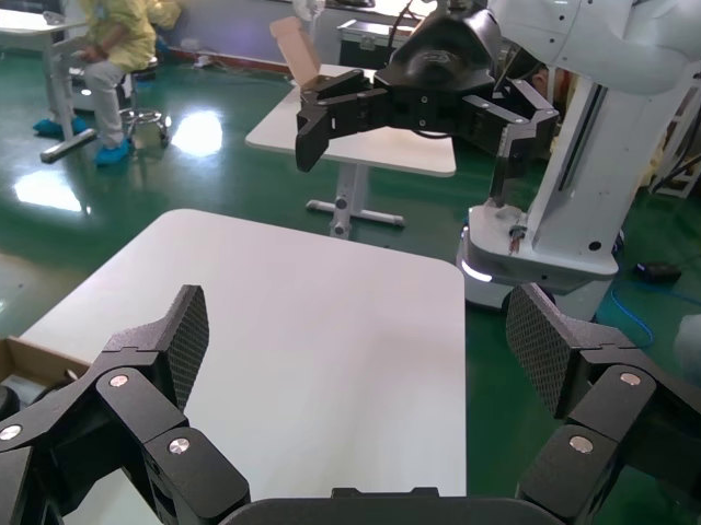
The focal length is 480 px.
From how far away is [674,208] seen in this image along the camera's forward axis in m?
3.317

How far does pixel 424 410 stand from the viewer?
58.7cm

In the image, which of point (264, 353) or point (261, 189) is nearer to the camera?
point (264, 353)

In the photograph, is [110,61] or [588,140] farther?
[110,61]

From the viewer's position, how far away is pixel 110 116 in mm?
2737

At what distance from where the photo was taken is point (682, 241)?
2.914 m

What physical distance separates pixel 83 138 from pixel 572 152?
2.702 m

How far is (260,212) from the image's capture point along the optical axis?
243.9 centimetres

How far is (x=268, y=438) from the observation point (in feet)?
1.732

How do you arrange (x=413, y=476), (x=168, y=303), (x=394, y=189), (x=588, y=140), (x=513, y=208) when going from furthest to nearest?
(x=394, y=189)
(x=513, y=208)
(x=588, y=140)
(x=168, y=303)
(x=413, y=476)

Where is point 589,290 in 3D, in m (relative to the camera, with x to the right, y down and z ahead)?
(0.887, 0.104, 1.819)

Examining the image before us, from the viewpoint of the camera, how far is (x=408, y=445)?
0.541 m

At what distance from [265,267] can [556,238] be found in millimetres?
1374

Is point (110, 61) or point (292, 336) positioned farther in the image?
point (110, 61)

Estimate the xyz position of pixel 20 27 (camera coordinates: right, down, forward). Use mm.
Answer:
(-1641, -1169, 2267)

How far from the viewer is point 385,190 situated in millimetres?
2956

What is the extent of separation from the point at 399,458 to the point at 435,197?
8.315 ft

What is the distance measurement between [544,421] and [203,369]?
4.576ft

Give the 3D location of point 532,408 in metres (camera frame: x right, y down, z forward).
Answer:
(0.629, 0.508, 1.679)

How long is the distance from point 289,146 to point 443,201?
1759mm

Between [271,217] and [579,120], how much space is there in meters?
1.431

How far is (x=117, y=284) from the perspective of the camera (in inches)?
28.51

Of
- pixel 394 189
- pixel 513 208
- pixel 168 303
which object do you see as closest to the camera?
pixel 168 303
